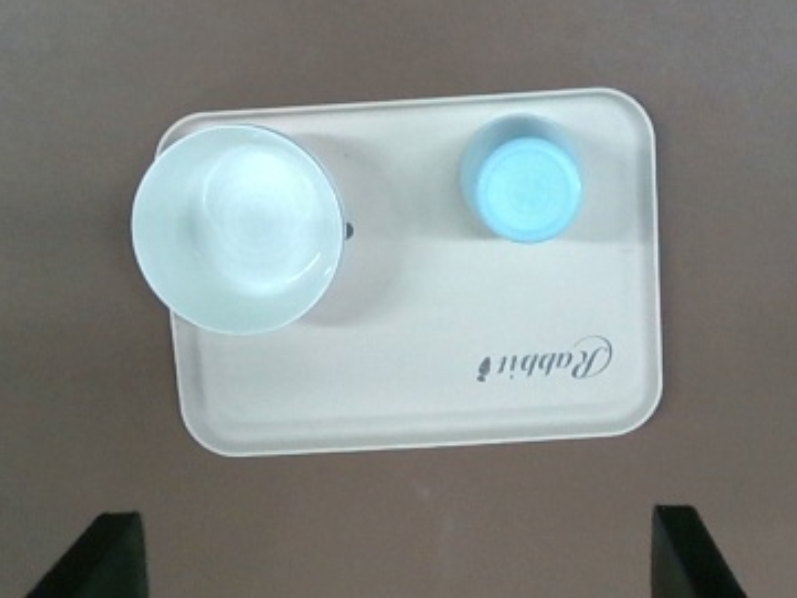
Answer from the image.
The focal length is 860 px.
When the white bowl @ (239, 226) is dragged toward the photo's centre, which side of it trails, left or right?
left
To put the light blue cup @ (522, 184) at the image centre by turning the camera, should the camera turn right or left?
right
